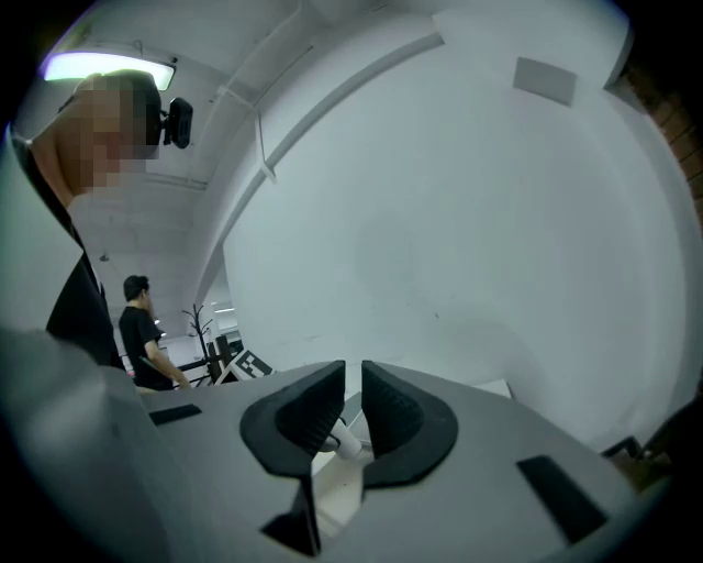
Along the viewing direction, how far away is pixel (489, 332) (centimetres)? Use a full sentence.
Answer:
Pixel (489, 332) sits 39.8 centimetres from the camera.
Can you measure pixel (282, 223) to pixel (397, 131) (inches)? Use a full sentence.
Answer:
Measured point to point, pixel (282, 223) and pixel (397, 131) are 28.0 inches apart.
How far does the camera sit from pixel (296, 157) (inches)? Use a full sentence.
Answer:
Relative to the camera, pixel (296, 157) sits at a depth of 31.2 inches.
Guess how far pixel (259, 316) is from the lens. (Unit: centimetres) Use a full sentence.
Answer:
The distance between the lens and pixel (259, 316) is 105.4 centimetres.
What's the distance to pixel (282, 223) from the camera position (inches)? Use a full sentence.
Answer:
The camera is separated from pixel (282, 223) by 33.7 inches.
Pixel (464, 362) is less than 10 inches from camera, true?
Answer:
nope
